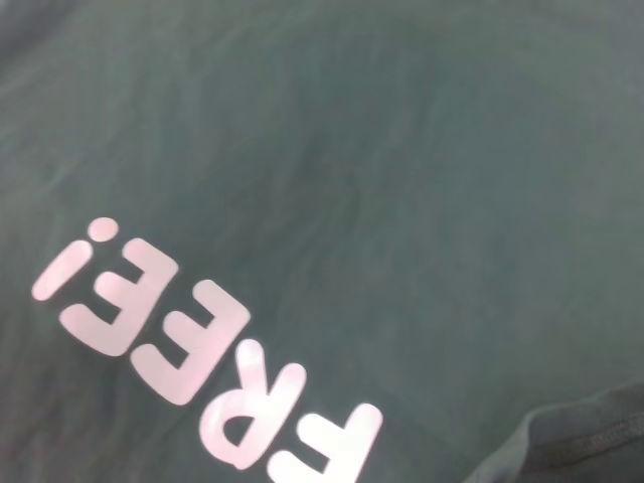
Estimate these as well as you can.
Input: distance camera point (138, 74)
Output: 357 mm
Input: Compute the depth of point (397, 81) in camera coordinates.
Output: 347 mm
Input: Depth estimate for point (185, 193), please.
Output: 320 mm
Input: Using depth, how far is point (349, 463) from point (185, 193)?
Output: 158 mm
Input: Estimate depth: point (349, 463).
Output: 258 mm
Input: What is the true 3D distance from point (397, 81) to point (138, 74)?
Output: 150 mm
Input: Tell me the distance between the camera and point (319, 29).
Output: 367 mm
Input: Guess how far point (198, 162) is from the lens.
Output: 329 mm
